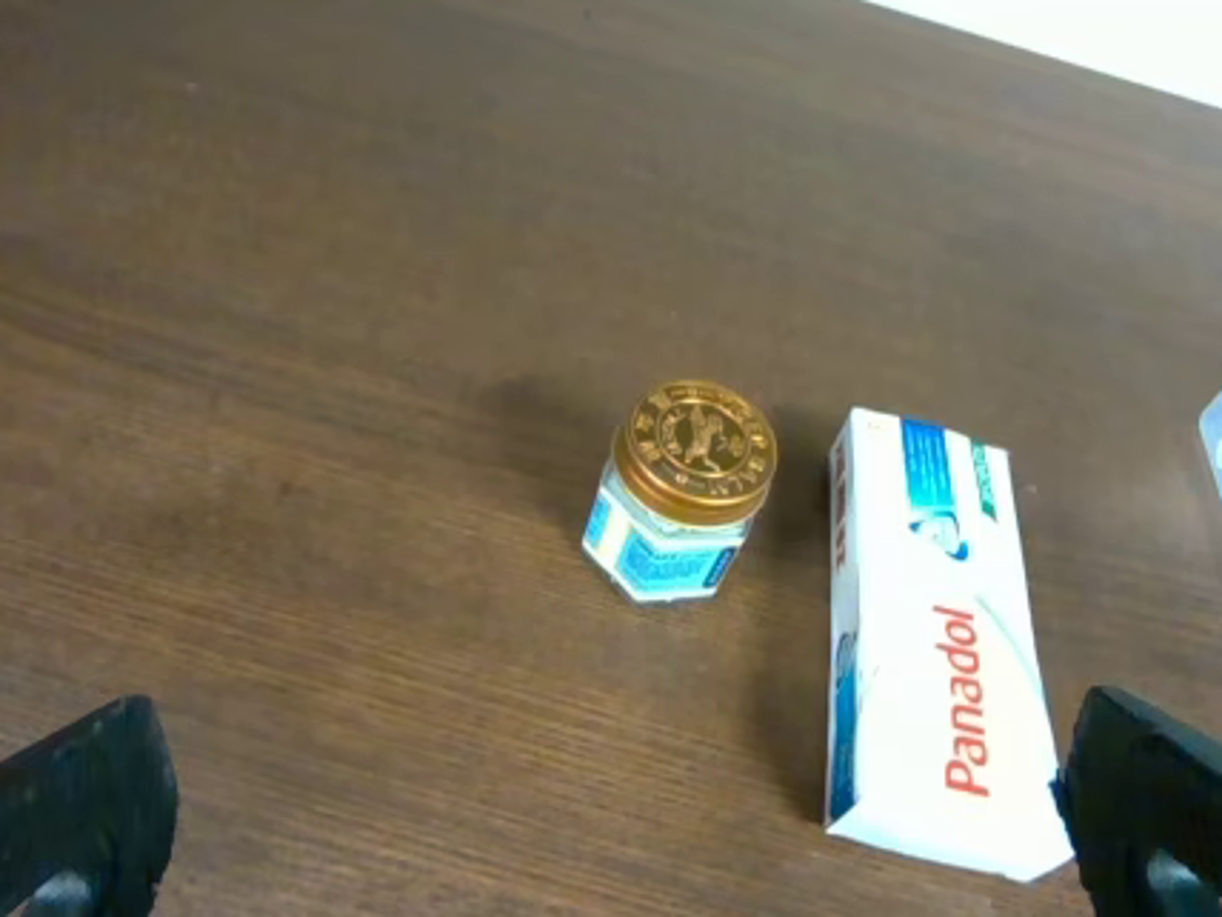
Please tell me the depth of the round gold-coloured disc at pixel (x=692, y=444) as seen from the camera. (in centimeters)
22.4cm

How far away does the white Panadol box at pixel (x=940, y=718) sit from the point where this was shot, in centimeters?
21.7cm

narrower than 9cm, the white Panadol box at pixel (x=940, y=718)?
Yes

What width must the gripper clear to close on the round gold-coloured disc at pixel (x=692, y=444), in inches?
1.5in

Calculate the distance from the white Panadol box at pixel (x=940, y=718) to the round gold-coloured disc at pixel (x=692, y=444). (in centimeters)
8.7cm

